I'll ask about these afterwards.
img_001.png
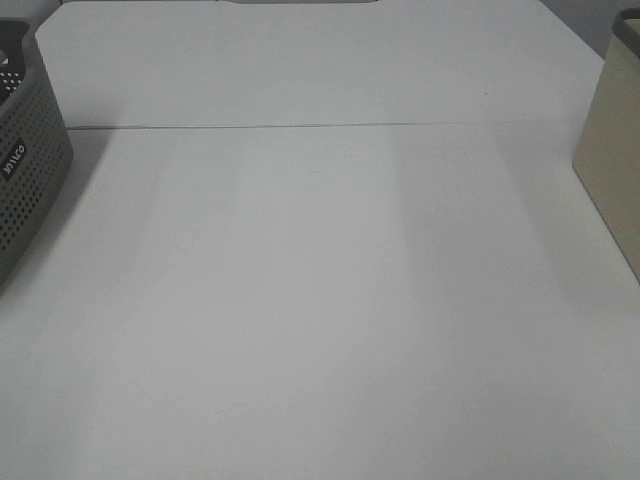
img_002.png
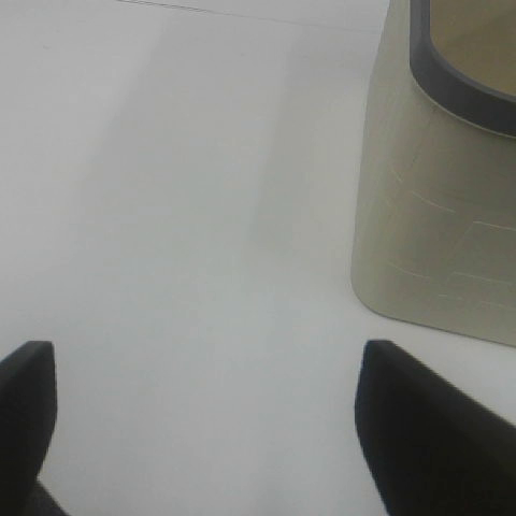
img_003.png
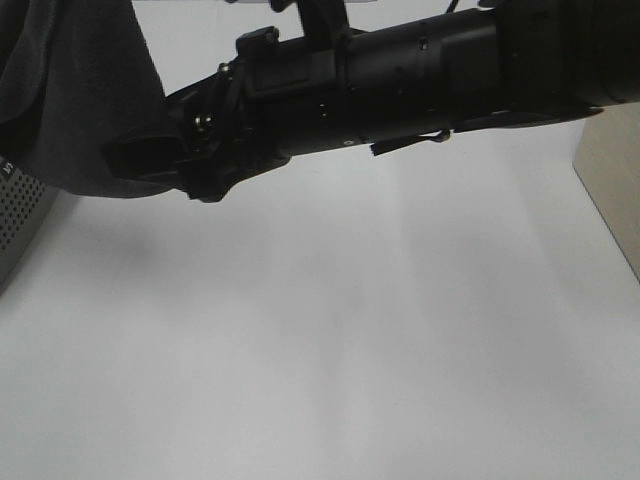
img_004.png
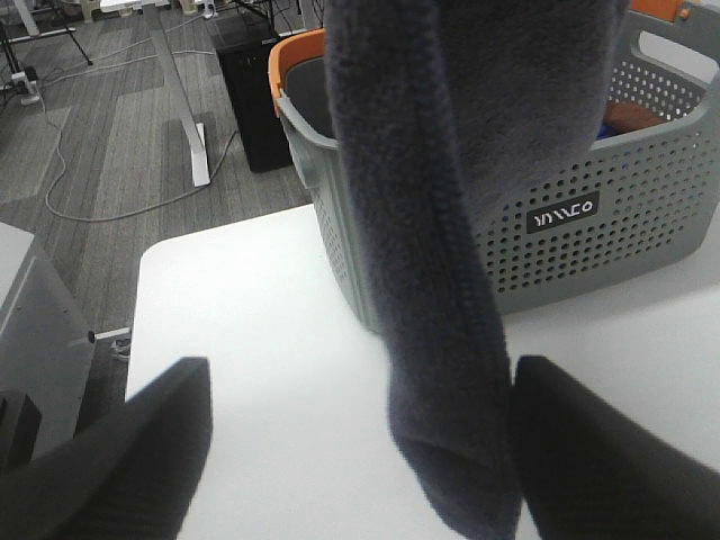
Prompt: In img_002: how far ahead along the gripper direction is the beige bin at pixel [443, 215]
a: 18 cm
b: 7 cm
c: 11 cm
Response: a

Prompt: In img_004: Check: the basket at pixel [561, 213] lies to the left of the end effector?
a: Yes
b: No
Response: b

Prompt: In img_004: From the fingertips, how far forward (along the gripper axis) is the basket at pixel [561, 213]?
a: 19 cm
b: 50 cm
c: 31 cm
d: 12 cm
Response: c

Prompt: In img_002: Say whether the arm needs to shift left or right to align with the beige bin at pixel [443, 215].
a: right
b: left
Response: a

